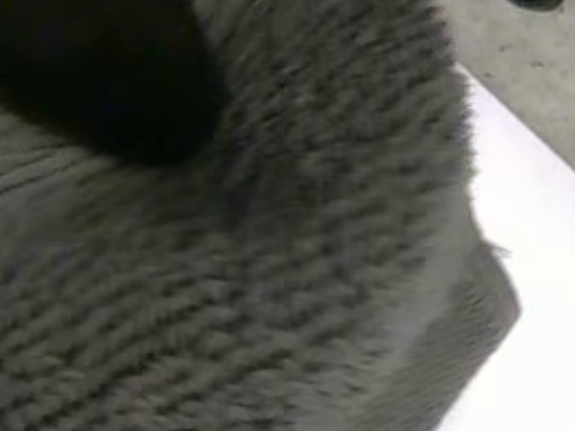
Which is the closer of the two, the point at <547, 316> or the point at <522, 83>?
point at <547, 316>
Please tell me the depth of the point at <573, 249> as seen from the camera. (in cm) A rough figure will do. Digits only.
45
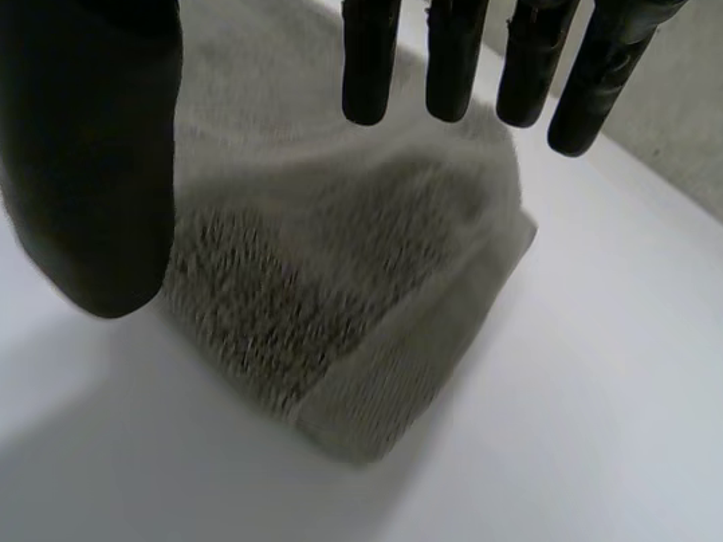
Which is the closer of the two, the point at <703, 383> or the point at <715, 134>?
point at <703, 383>
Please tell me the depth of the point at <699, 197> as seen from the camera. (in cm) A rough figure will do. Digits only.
58
